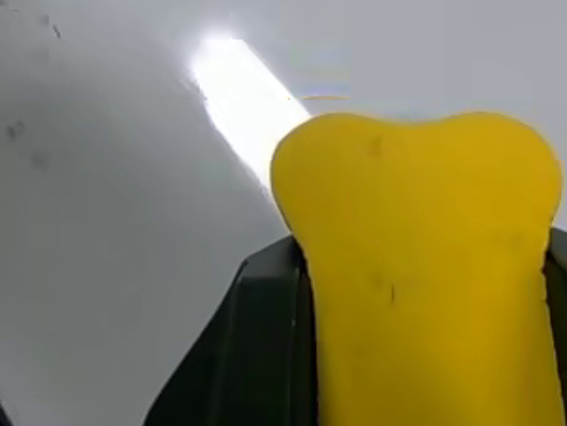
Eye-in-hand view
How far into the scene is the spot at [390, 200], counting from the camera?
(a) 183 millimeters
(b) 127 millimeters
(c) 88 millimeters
(c)
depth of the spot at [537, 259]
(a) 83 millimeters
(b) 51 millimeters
(a)
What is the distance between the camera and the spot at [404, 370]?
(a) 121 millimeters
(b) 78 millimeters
(b)
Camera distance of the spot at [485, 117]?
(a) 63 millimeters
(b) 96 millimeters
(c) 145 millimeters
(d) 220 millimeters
(b)
